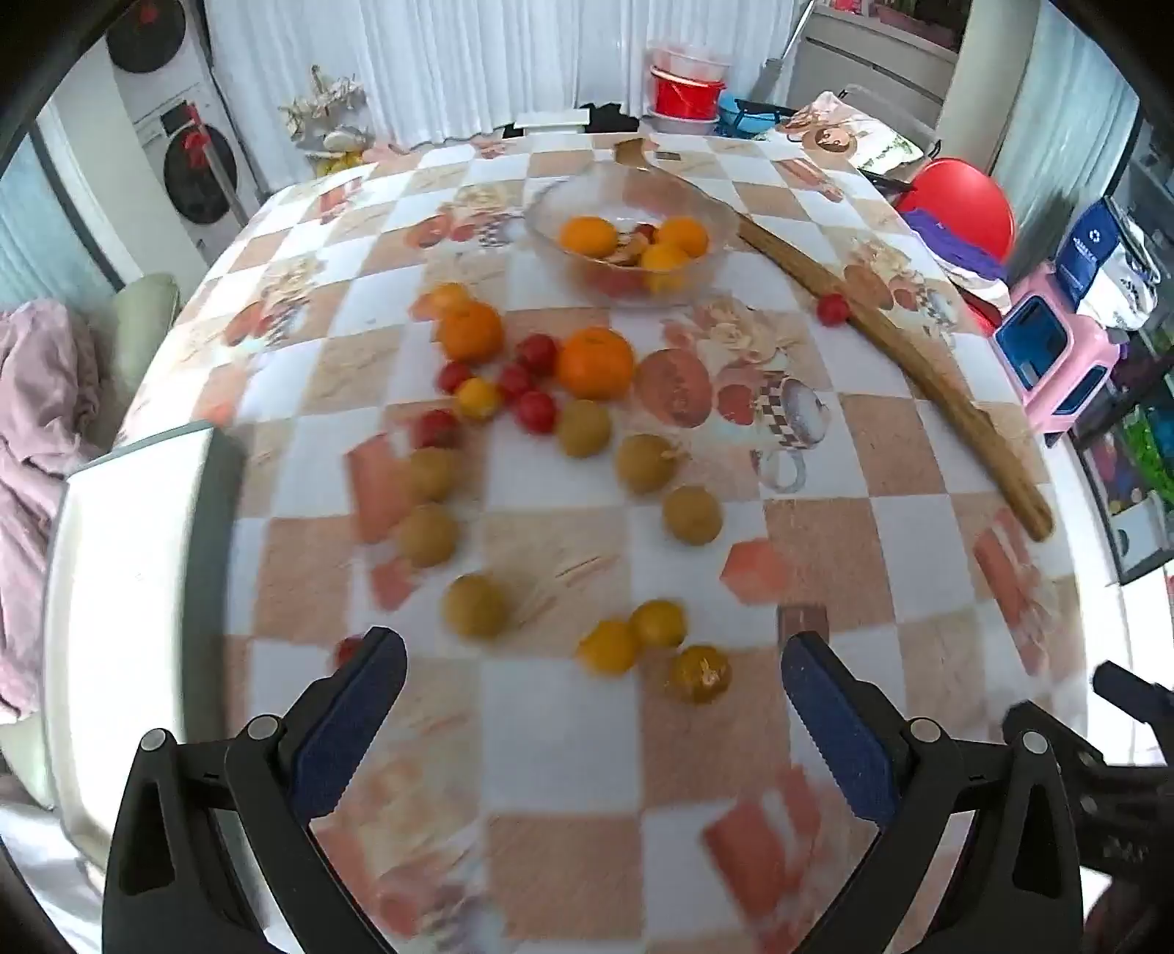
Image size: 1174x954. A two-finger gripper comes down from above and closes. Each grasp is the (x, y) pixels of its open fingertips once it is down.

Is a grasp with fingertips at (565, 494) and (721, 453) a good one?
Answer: Yes

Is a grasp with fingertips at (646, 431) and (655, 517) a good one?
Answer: No

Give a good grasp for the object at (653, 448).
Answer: [[597, 480], [692, 462]]

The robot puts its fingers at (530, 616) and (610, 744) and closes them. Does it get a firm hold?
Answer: No

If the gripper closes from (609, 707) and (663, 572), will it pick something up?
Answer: Yes

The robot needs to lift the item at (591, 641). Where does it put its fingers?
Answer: [[600, 582], [671, 693]]

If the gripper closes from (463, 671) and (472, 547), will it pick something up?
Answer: Yes

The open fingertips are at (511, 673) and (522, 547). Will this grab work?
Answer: No

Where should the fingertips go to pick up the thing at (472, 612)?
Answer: [[468, 693], [483, 528]]

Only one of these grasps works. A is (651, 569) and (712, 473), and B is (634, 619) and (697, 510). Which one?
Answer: A

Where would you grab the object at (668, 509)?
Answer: [[653, 550], [724, 495]]

